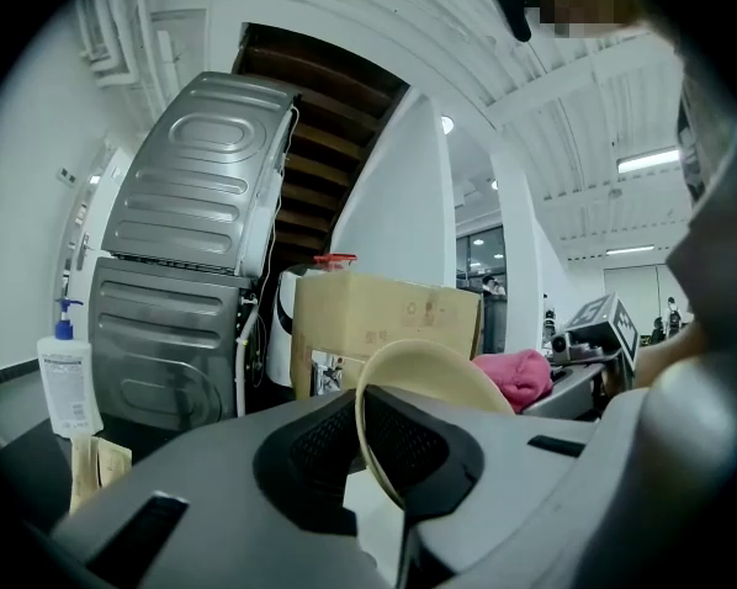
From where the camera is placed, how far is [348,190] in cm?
163.0

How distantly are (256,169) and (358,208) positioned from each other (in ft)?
4.552

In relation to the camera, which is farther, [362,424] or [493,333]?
[493,333]

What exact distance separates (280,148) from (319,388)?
0.879 metres

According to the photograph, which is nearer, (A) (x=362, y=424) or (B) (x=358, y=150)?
(A) (x=362, y=424)

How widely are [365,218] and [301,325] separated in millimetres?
1282

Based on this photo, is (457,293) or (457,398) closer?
(457,398)

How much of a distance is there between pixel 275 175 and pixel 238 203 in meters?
0.269

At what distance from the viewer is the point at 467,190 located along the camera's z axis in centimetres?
316.5

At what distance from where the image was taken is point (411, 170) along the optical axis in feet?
3.619

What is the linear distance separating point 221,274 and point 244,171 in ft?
1.086

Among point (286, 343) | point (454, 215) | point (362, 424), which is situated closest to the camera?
point (362, 424)

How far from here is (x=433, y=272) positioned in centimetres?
88.9

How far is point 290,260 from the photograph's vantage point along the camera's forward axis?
2.107 metres

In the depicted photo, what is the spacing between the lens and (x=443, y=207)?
2.838ft

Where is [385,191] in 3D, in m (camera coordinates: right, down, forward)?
(0.133, -0.814, 1.354)

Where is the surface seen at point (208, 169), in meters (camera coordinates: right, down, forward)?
(-0.485, -0.382, 0.393)

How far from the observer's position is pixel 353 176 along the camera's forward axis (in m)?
1.550

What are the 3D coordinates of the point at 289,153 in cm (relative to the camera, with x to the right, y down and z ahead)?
(-67.3, -120.3, 128.0)

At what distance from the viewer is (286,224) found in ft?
5.813

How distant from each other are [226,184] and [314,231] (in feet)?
5.063

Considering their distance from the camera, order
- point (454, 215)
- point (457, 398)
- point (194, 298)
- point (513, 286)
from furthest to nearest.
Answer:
1. point (513, 286)
2. point (454, 215)
3. point (194, 298)
4. point (457, 398)

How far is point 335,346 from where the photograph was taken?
375mm
